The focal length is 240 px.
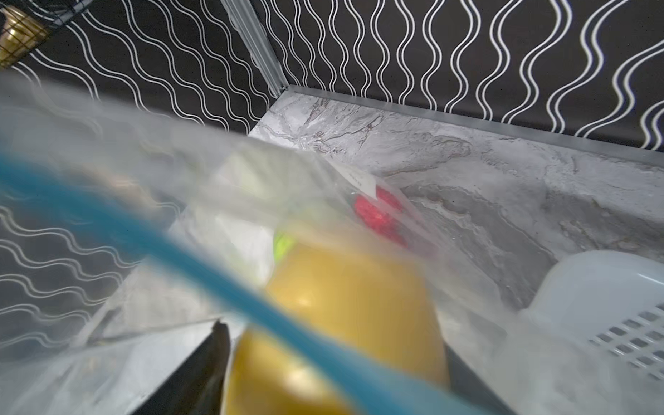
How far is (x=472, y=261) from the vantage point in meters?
0.273

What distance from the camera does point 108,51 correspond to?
1.144 ft

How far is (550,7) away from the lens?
0.250 metres

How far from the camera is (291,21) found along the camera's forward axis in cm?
44.5

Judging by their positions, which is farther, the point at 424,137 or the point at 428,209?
the point at 424,137

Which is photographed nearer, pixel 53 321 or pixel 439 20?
pixel 439 20

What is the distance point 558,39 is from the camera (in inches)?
10.44

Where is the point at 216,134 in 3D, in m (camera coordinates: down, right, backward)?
(-0.151, -0.255, -0.512)

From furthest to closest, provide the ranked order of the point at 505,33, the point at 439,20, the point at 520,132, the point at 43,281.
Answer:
the point at 43,281 → the point at 520,132 → the point at 439,20 → the point at 505,33

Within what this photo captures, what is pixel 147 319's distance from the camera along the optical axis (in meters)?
0.366

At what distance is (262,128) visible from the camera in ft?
1.665

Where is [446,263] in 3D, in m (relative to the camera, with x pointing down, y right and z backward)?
(0.058, 0.128, -0.279)

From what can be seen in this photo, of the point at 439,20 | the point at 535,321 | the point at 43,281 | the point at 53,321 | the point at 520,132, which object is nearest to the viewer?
the point at 535,321

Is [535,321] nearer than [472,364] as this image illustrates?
Yes

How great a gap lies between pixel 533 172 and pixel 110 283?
2.394ft

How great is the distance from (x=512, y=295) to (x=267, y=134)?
45.6 centimetres

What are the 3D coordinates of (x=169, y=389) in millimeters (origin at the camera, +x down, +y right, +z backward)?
(45, -43, -62)

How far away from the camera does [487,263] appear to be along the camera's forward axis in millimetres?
268

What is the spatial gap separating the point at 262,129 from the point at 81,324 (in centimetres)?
50.3

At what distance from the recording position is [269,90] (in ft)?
1.974

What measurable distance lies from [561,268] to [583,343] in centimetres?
9.9

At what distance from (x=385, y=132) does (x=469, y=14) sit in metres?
0.168

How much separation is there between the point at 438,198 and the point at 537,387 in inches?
7.35
